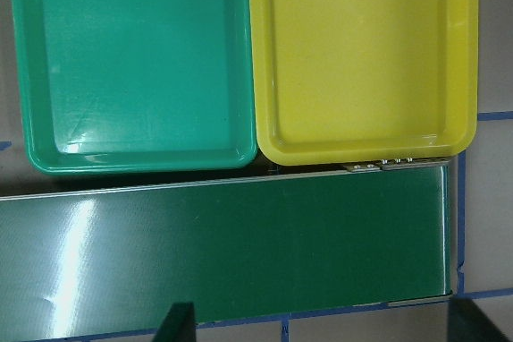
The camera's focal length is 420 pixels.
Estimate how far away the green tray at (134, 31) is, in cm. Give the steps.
Actual size: about 24.5 cm
Opposite edges: (18, 60), (249, 51)
Size in pixels = sqrt((249 - 18)^2 + (60 - 51)^2) = 231 px
Distance = focal length * actual size / size in pixels = 420 * 24.5 / 231 = 44.5 cm
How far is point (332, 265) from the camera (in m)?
0.451
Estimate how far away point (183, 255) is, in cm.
43.4
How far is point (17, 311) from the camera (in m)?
0.423
